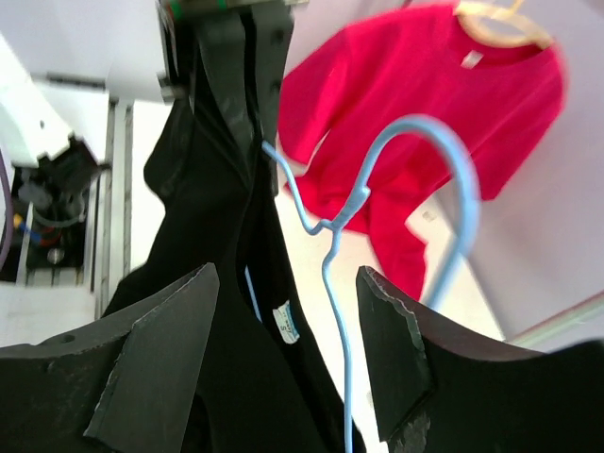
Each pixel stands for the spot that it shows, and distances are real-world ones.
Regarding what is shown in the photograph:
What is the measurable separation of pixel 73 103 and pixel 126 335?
0.776 meters

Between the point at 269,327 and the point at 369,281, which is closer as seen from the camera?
the point at 369,281

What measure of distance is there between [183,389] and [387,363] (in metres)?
0.060

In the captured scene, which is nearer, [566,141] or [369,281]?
[369,281]

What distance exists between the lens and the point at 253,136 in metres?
0.233

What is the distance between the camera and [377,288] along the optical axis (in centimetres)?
11.6

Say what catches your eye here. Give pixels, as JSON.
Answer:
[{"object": "shirt", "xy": [217, 311]}, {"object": "wire", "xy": [331, 224]}]

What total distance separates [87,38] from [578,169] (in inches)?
35.56

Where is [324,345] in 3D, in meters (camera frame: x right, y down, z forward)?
(0.035, 0.185, 0.602)

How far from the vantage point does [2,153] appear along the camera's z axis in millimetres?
433

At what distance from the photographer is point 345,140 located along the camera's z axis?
2.106ft

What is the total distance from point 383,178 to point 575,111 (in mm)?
348

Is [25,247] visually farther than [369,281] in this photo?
Yes

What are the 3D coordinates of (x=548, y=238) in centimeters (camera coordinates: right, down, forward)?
(46.2, 1.2, 68.6)

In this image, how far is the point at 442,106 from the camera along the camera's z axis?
1.933 feet

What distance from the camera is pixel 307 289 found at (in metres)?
0.649

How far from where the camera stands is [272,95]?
223 millimetres

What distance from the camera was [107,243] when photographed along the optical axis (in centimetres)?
58.0
